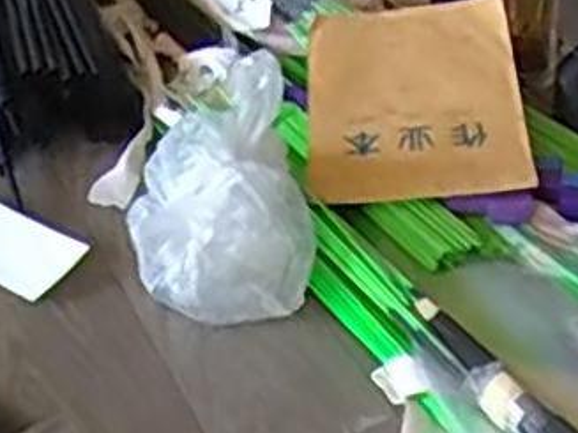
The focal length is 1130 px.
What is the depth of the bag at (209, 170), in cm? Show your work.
Edges: (239, 57), (239, 324)
Real size ~ 21.2 cm
Size in the image = 324 - 57 = 267 px
Distance from the camera = focal length * real size / size in the image = 1130 * 21.2 / 267 = 89.7 cm
